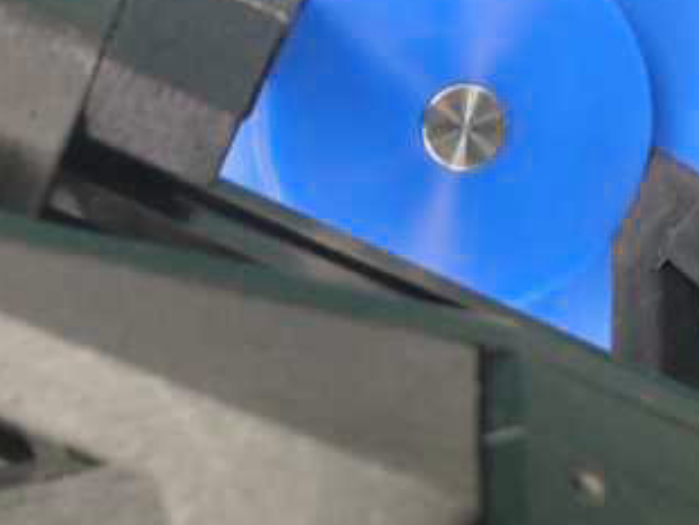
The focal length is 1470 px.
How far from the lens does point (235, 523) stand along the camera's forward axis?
0.297 ft

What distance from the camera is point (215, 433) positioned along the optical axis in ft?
0.300

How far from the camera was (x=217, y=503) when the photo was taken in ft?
0.299

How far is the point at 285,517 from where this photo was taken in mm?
90

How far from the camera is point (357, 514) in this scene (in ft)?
0.292
